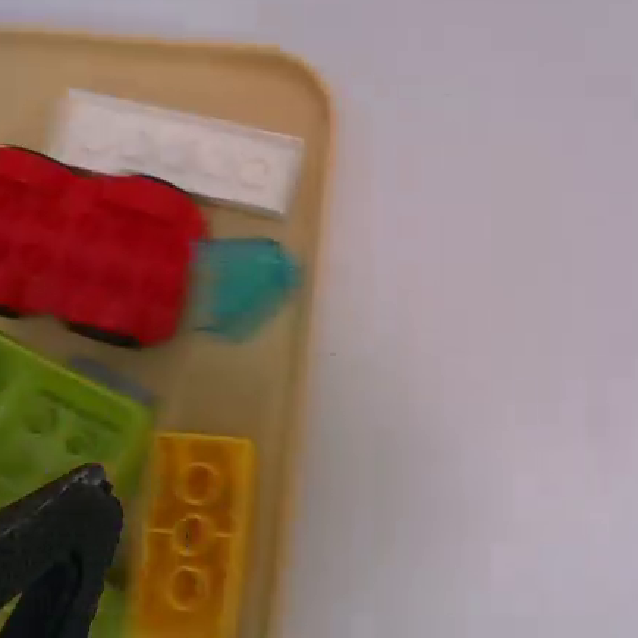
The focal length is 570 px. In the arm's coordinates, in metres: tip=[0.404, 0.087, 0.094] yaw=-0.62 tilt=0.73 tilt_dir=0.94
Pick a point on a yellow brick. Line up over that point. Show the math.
Yellow brick: pixel (194, 536)
Spot straight below the gripper: (387, 473)
Error right in the picture: about -0.064 m
Error up in the picture: about -0.019 m
Picture right, in the arm's axes = (cos(yaw), sin(yaw)) = (cos(-0.62), sin(-0.62)) = (0.814, -0.581)
Picture up, in the arm's axes = (-sin(yaw), cos(yaw)) = (0.581, 0.814)
Move = error right * picture right + error up * picture up = -0.064 * (0.814, -0.581) + (-0.019) * (0.581, 0.814) = (-0.063, 0.022) m
Goal = tip + move = (0.404, 0.087) + (-0.063, 0.022) = (0.341, 0.109) m
Distance to move = sqrt((-0.063)^2 + 0.022^2) = 0.067 m
Already lined up (within 0.02 m)? 0.067 >= 0.02, so no
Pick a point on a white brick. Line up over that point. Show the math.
White brick: pixel (178, 150)
Spot straight below the gripper: (387, 473)
Error right in the picture: about -0.081 m
Error up in the picture: about 0.123 m
Picture right, in the arm's axes = (cos(yaw), sin(yaw)) = (cos(-0.62), sin(-0.62)) = (0.814, -0.581)
Picture up, in the arm's axes = (-sin(yaw), cos(yaw)) = (0.581, 0.814)
Move = error right * picture right + error up * picture up = -0.081 * (0.814, -0.581) + 0.123 * (0.581, 0.814) = (0.006, 0.147) m
Goal = tip + move = (0.404, 0.087) + (0.006, 0.147) = (0.410, 0.234) m
Distance to move = sqrt(0.006^2 + 0.147^2) = 0.147 m
Already lined up (within 0.02 m)? 0.147 >= 0.02, so no
